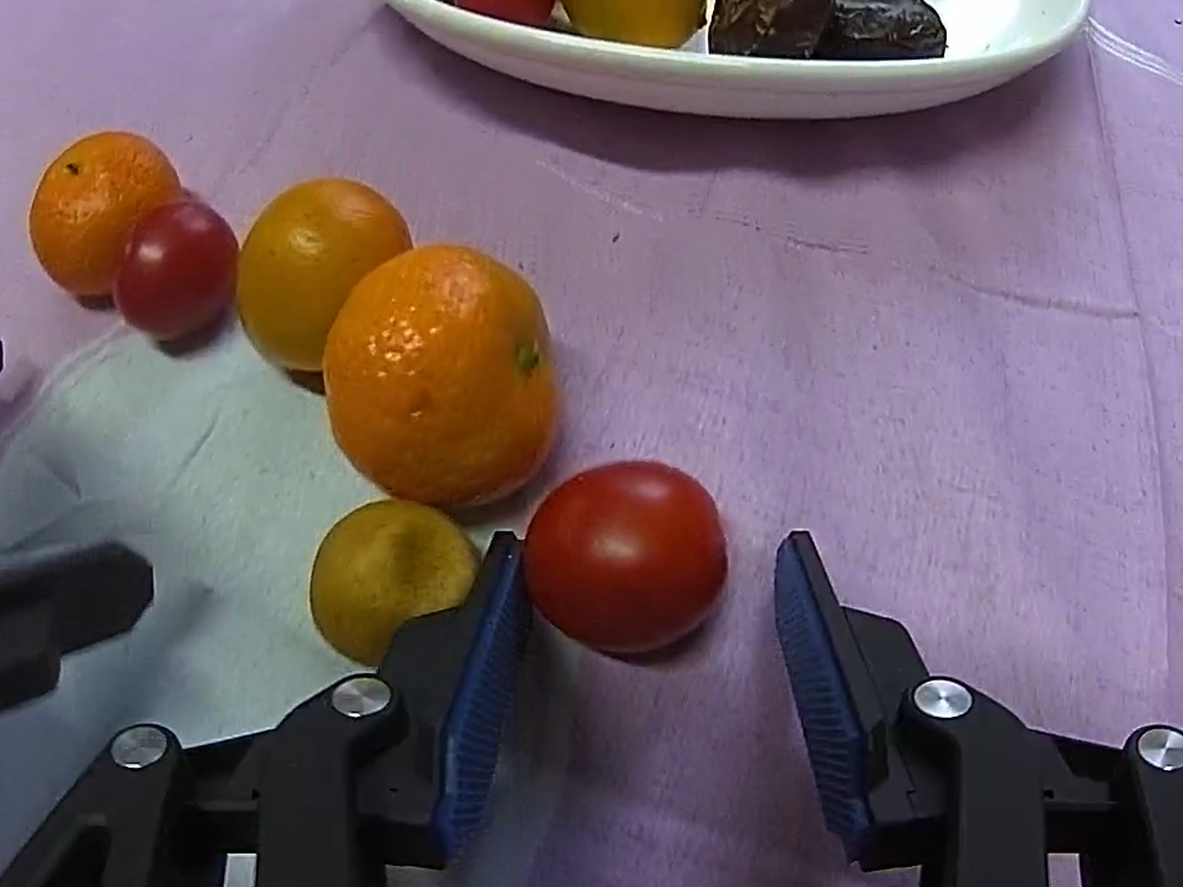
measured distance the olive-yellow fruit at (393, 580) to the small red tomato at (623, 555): 3.3 cm
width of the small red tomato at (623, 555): 3.0 cm
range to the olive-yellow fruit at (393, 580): 10.2 cm
